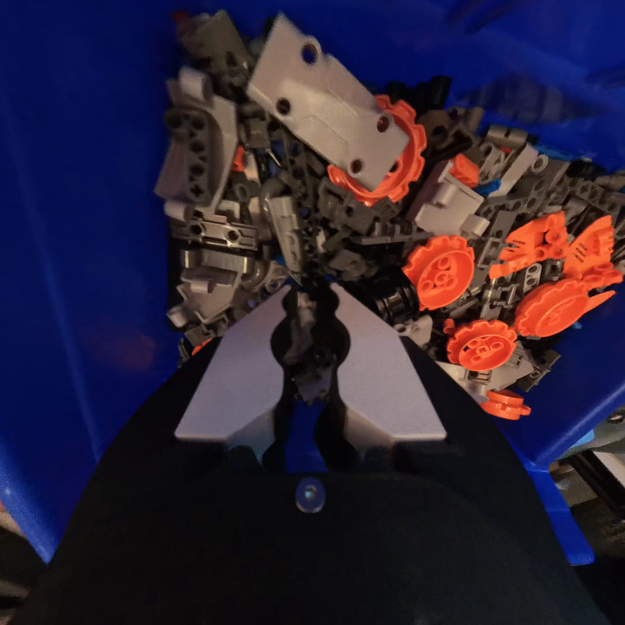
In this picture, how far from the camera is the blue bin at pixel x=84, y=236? ~3.0 inches
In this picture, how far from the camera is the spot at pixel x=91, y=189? ~3.0 inches
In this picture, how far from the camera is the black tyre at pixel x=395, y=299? ~4.8 inches
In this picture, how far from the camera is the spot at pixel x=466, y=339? ~6.6 inches
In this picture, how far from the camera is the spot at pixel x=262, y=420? ~2.6 inches
